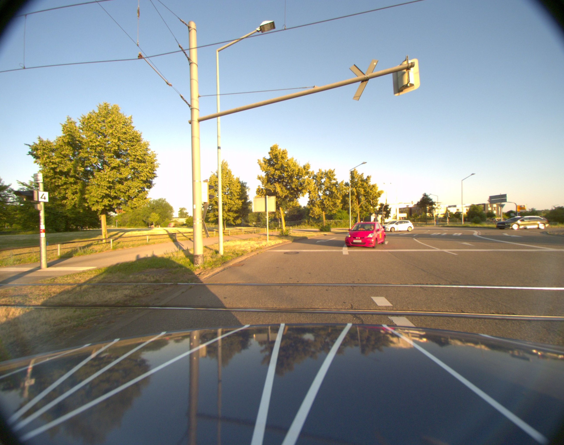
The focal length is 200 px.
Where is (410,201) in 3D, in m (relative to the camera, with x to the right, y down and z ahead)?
(28.10, -5.21, 43.83)

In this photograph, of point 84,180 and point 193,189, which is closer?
point 193,189

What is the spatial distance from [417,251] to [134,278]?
1214 cm

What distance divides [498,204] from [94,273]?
4468 centimetres

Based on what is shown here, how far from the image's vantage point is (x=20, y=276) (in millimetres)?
7013

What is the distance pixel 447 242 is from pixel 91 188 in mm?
22635

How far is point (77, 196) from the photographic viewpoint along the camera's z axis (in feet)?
45.1

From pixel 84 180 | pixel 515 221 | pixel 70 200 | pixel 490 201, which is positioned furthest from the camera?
pixel 490 201

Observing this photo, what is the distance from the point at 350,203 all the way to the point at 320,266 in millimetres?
25466

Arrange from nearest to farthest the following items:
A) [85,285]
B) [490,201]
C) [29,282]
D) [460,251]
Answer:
[85,285] < [29,282] < [460,251] < [490,201]

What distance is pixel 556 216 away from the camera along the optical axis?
4355 centimetres

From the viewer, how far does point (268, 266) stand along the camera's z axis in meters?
7.64

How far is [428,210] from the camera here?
226ft

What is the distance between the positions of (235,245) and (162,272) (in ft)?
23.0

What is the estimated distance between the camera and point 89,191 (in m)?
12.3

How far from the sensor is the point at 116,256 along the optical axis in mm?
10623

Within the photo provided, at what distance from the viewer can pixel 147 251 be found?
1208 centimetres

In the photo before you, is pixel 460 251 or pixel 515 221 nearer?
pixel 460 251

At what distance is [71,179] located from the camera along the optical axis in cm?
1342

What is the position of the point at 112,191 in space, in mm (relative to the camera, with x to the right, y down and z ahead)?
(-11136, -2187, 12908)

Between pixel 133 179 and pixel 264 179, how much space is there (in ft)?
34.3

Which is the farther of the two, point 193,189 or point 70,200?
point 70,200

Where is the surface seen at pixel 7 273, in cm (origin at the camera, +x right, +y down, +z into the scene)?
(-1031, 184, 739)
